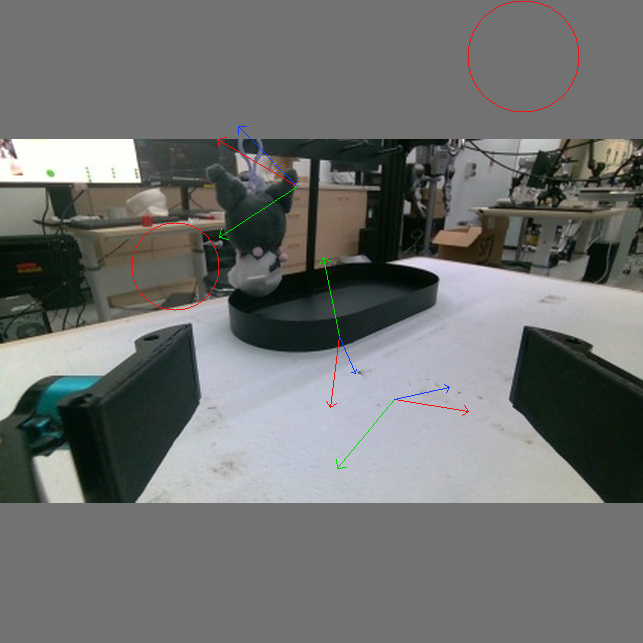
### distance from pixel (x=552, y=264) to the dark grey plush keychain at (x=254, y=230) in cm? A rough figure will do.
251 cm

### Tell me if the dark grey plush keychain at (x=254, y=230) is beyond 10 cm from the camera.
yes

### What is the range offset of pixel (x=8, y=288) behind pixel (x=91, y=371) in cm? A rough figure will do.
183 cm

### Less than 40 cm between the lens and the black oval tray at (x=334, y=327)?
yes

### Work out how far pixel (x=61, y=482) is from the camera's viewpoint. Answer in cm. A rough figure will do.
16 cm

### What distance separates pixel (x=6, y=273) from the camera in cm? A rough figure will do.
207 cm

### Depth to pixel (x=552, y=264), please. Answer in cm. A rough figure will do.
221 cm

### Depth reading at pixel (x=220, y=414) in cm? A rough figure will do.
21 cm

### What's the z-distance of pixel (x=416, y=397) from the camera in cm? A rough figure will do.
23 cm

